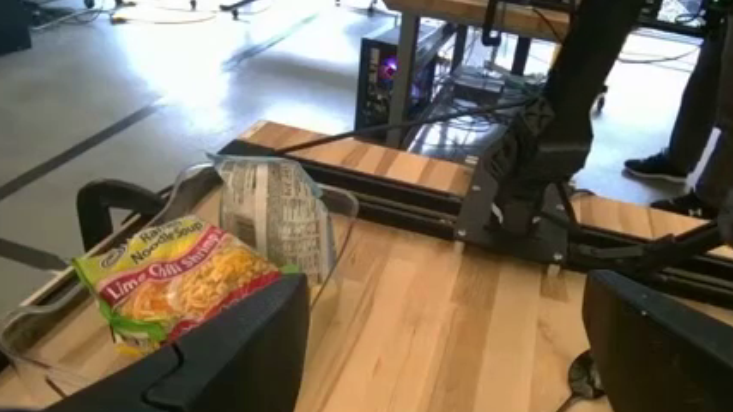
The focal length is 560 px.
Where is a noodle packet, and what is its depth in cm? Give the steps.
Pixel: (182, 272)
Opposite edges: (102, 312), (234, 236)
Apparent size = sqrt((234 - 102)^2 + (312 - 236)^2) = 152 px
Actual size: about 11.4 cm
Distance from the camera = focal length * actual size / apparent size = 560 * 11.4 / 152 = 42.0 cm
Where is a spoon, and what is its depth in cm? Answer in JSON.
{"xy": [586, 390], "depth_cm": 47.5}
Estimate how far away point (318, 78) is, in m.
3.414
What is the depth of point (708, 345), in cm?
7.3
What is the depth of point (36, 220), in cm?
196.1
